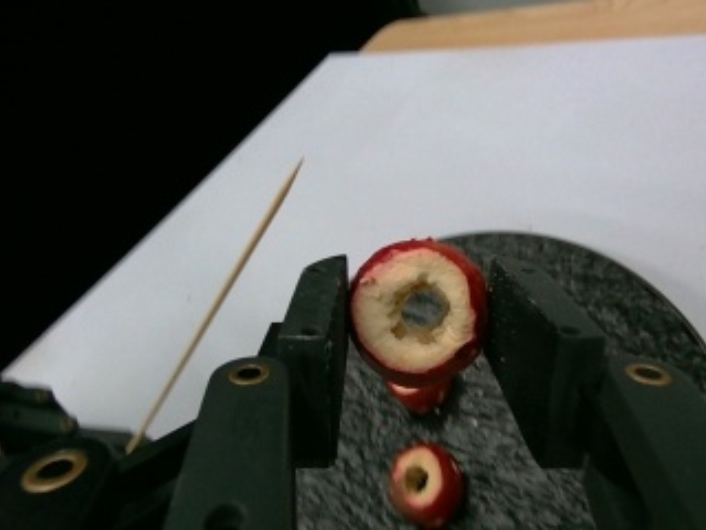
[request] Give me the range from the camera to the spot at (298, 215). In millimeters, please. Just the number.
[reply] 397
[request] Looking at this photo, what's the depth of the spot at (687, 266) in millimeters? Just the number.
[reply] 205
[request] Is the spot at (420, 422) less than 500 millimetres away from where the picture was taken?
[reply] Yes.
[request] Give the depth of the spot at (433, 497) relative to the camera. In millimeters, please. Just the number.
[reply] 174
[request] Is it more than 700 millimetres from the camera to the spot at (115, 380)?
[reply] No.
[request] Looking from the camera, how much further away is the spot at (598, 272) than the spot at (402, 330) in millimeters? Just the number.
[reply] 119
